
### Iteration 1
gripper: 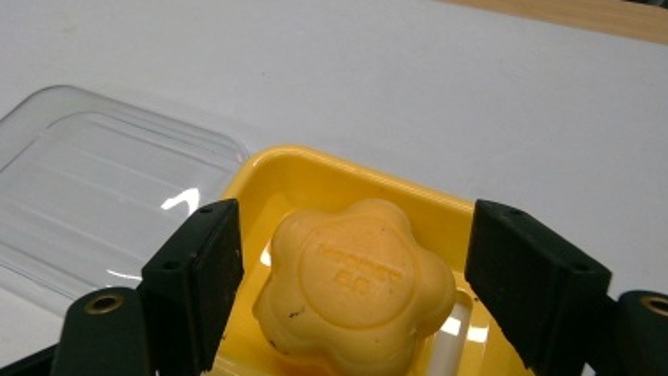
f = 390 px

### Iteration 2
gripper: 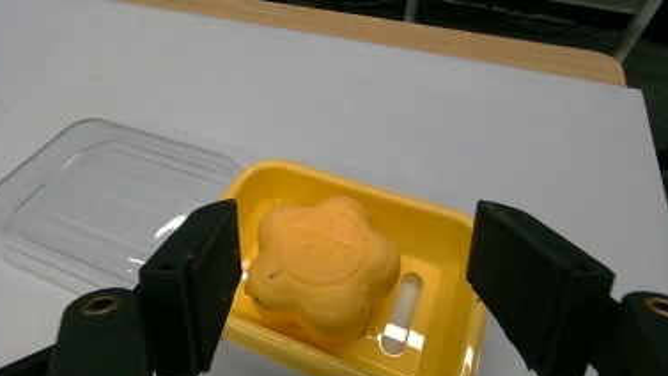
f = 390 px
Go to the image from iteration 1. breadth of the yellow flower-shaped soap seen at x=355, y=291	0.06 m
